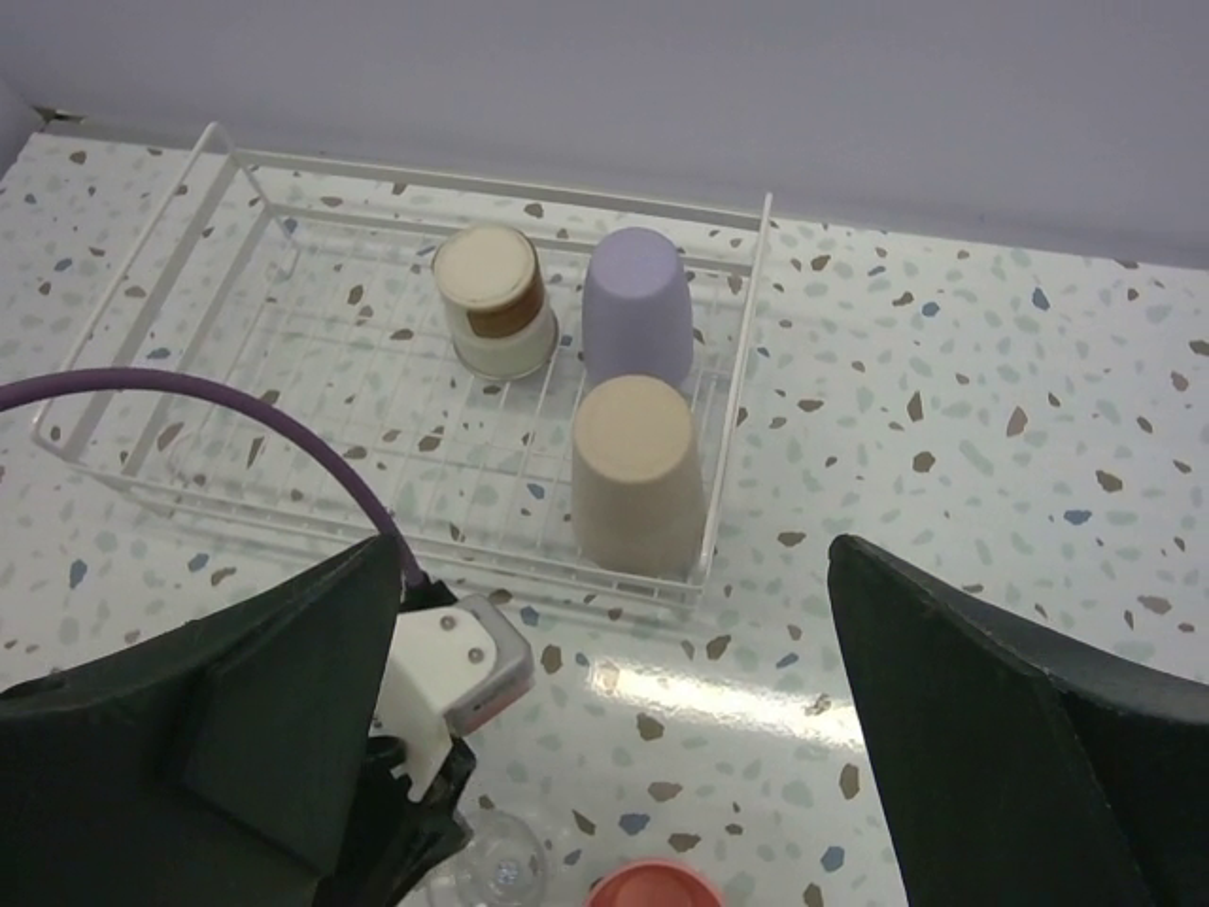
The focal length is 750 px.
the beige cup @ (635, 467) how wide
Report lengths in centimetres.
roughly 6.5 centimetres
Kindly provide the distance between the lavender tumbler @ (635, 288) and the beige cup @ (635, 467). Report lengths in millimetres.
Estimated: 127 millimetres.
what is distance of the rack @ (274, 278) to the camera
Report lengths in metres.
Close to 0.631 metres.
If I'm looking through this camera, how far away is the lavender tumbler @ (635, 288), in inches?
Maybe 17.0 inches.
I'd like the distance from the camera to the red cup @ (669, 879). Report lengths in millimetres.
Around 361 millimetres.
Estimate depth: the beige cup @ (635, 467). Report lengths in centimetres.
35.8 centimetres or so.
